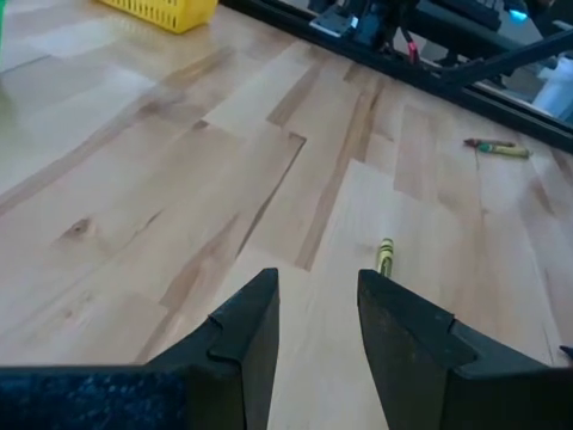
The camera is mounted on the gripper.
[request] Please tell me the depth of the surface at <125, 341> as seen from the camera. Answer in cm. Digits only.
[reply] 17.4
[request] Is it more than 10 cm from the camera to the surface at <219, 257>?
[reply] Yes.
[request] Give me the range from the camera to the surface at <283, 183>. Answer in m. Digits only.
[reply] 0.298
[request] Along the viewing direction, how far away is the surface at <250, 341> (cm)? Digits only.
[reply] 6.5
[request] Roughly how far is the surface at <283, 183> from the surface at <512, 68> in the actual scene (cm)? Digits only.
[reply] 42.4
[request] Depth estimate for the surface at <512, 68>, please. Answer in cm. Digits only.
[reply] 52.6
